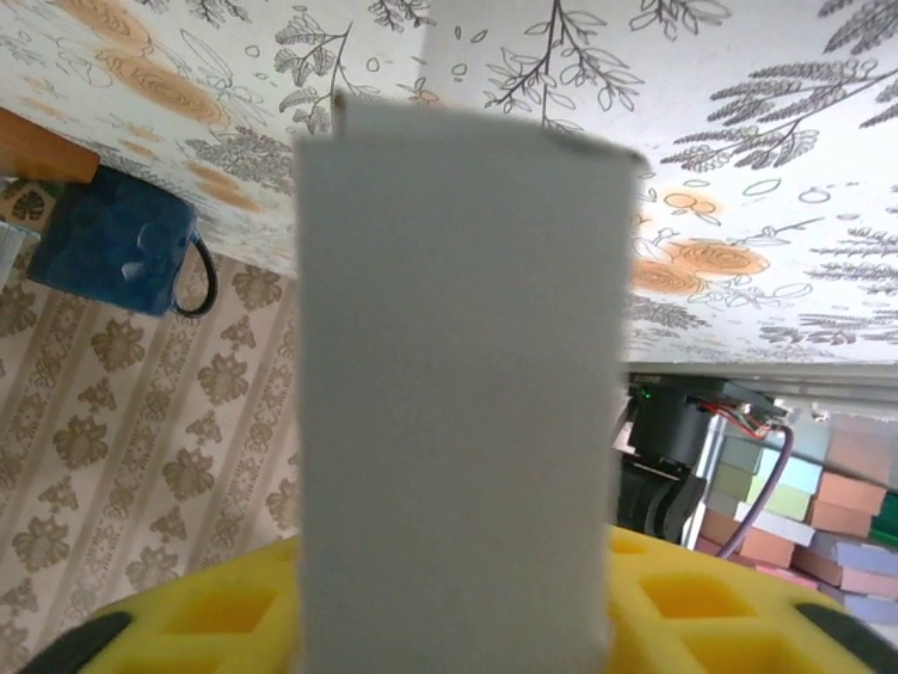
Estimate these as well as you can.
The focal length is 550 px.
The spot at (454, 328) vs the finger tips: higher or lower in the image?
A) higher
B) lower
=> A)
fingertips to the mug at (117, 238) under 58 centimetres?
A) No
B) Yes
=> B)
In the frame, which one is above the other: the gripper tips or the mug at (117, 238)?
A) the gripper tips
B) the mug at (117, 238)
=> B)
